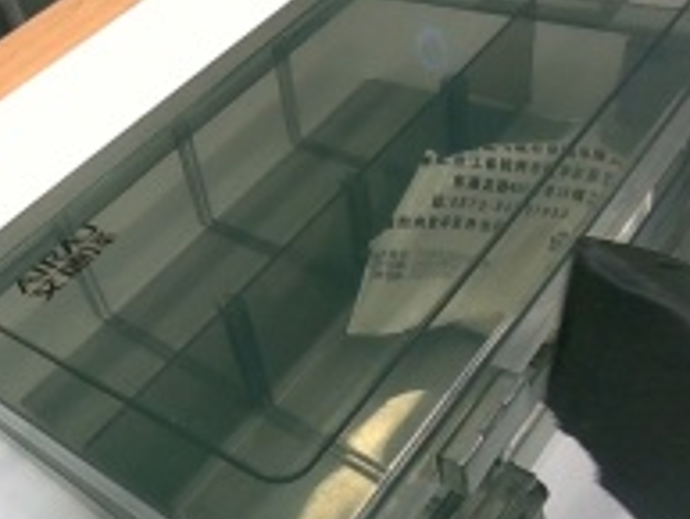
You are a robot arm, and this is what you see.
[request] Pixel (284, 510) — depth? Use a full sentence.
[reply] The distance between the lens and pixel (284, 510) is 178 mm.
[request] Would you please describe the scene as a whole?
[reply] A see-through, smoky grey plastic box with dividers fills most of the view, with dark lettering on its lid. Pale items, one of them covered in print, can be seen through the lid. A dark object is at the right edge, and white and orange-brown surfaces show at the top left.
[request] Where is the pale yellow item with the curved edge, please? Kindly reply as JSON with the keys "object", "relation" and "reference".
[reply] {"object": "pale yellow item with a curved edge", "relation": "in", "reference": "see-through box"}
[request] distance from camera to the box at (291, 295)? Use a full sentence.
[reply] The depth at the box at (291, 295) is 194 mm.
[request] Camera distance of the printed paper slip at (477, 216)? Use a full sentence.
[reply] The printed paper slip at (477, 216) is at a depth of 198 mm.
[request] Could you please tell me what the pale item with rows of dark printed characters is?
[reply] It looks like a piece of printed paper or a flat paper packet.
